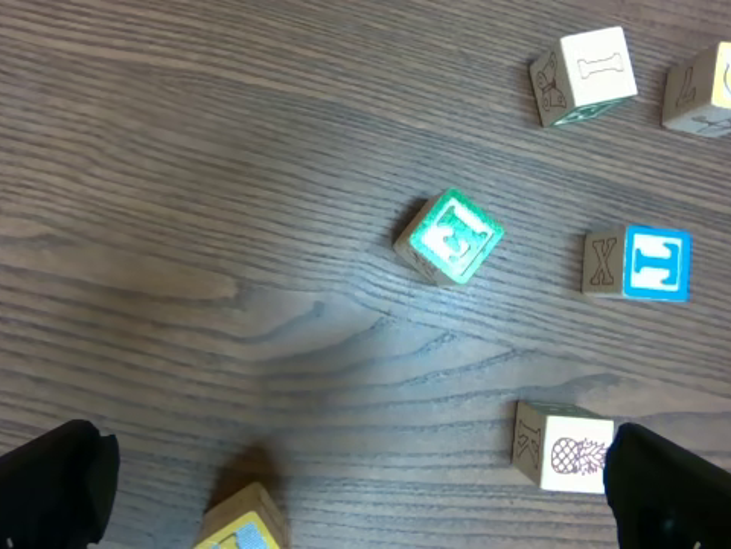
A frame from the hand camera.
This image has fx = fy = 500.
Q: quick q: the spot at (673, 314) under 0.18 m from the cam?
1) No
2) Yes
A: 1
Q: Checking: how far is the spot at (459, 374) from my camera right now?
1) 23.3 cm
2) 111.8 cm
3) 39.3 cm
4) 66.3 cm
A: 1
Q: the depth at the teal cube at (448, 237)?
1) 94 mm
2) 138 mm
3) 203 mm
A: 3
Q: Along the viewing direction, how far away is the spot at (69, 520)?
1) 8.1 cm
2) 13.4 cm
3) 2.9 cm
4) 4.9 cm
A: 1
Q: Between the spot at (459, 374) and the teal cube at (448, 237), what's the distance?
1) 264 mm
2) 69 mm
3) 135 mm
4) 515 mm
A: 2
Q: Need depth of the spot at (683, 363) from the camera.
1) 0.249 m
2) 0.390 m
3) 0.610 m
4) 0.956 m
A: 1
